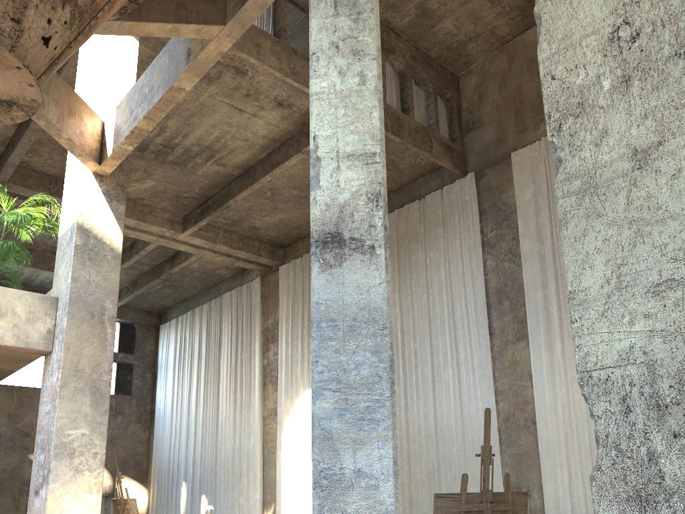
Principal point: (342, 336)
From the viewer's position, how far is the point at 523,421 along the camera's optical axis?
11855mm

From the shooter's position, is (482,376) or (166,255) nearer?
(482,376)

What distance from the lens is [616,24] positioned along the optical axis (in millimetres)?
2400

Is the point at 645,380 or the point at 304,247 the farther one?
the point at 304,247

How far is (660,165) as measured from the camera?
218cm

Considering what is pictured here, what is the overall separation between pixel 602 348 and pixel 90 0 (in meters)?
3.25

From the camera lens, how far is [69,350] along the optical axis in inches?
279

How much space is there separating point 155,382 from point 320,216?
24.3 meters

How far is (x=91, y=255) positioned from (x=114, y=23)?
304 cm

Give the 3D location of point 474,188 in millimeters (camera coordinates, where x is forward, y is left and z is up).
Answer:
(13539, -3043, 3410)

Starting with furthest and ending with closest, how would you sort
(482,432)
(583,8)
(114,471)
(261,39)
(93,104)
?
(114,471)
(482,432)
(261,39)
(93,104)
(583,8)

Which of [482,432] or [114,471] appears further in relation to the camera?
[114,471]

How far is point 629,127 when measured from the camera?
2290 millimetres

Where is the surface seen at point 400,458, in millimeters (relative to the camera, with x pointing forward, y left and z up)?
(13944, -1373, -2882)

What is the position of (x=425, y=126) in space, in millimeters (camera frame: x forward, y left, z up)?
(13247, -1877, 4723)

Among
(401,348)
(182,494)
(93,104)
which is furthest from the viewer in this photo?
(182,494)

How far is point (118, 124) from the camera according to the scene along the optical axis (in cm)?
727

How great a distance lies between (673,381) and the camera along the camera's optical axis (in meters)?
2.03

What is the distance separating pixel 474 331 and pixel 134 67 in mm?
8279

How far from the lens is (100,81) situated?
807 cm

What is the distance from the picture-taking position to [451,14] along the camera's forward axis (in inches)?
504

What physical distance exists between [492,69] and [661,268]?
44.2 ft

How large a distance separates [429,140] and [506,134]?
5.76 ft
